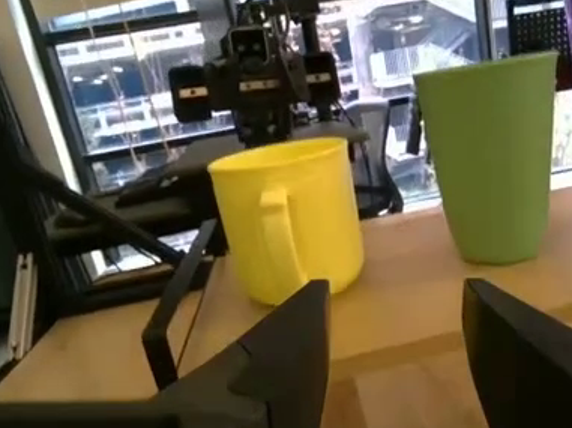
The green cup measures 6.8 cm across.
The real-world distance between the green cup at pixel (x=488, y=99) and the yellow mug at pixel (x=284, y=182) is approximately 12.1 cm.
